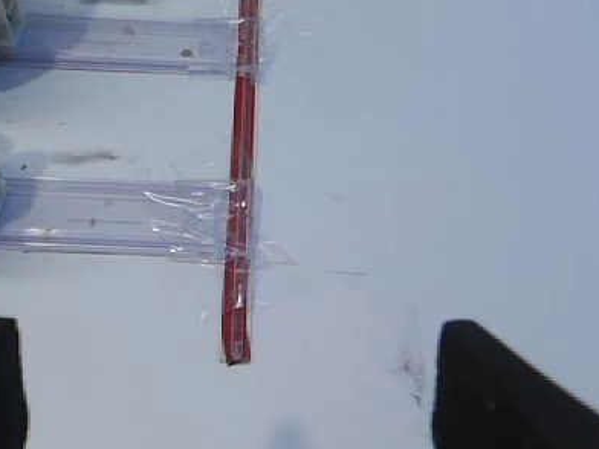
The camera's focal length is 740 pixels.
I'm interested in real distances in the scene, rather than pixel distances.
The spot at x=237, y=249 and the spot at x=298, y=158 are 5.9 cm apart.
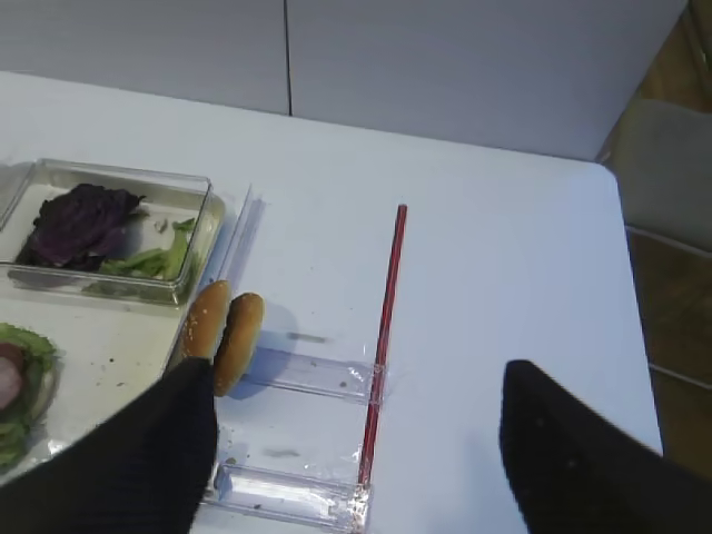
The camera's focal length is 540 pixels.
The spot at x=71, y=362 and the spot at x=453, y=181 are 46.0 cm apart.
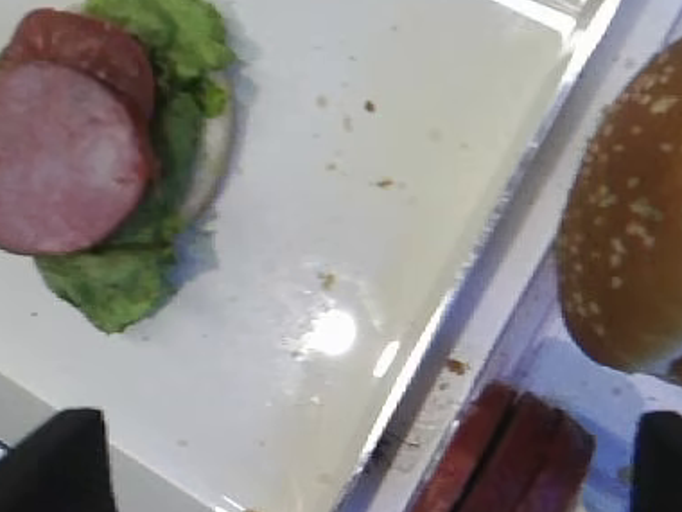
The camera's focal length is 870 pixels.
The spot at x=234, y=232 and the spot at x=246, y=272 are 1.5 cm apart.
